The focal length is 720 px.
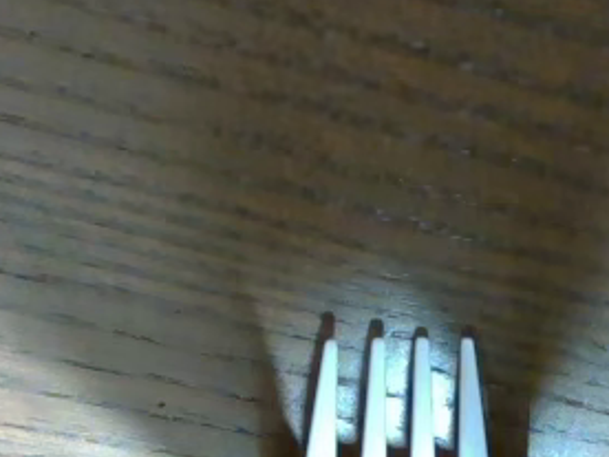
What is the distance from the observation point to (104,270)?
82 millimetres

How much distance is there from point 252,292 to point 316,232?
0.41 inches

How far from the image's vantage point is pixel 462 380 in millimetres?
83

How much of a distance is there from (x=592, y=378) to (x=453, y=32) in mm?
44

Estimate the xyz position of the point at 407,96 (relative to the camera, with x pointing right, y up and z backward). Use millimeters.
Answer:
(10, 13, -71)

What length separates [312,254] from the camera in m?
0.08

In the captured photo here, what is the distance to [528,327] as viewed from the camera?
8.0cm

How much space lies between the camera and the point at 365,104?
2.81 inches

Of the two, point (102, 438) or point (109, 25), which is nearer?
point (109, 25)

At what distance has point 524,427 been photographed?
0.281 feet

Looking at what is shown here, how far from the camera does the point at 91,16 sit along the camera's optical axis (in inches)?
2.79

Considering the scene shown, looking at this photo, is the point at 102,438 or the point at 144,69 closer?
the point at 144,69

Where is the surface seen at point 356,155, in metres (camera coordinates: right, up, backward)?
(0.005, 0.007, -0.074)

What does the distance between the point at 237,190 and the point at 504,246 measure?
2.9 centimetres

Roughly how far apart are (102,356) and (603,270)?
59 mm

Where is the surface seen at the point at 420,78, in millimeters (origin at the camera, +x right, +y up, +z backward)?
(11, 15, -70)

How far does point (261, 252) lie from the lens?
0.08 m

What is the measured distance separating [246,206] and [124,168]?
1.3cm

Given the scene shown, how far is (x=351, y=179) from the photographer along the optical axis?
0.245 ft

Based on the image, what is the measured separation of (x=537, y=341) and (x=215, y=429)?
0.04m
